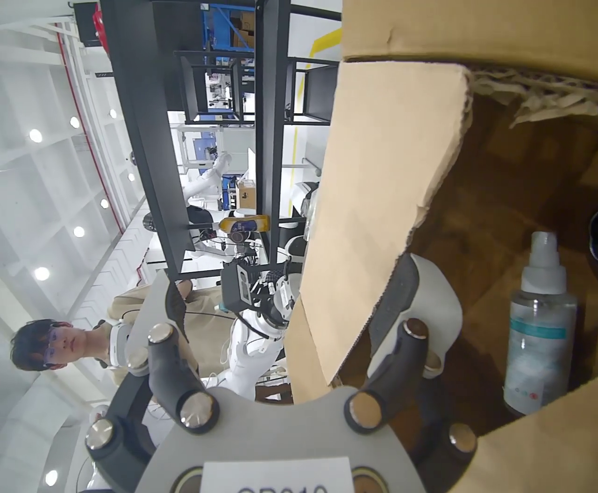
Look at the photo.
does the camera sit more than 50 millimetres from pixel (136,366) yes
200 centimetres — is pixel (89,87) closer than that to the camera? no
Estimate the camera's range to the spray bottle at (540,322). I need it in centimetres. 13.9
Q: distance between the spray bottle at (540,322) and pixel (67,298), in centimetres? 569.3
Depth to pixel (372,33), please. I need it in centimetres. 10.6
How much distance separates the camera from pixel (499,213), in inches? 7.6
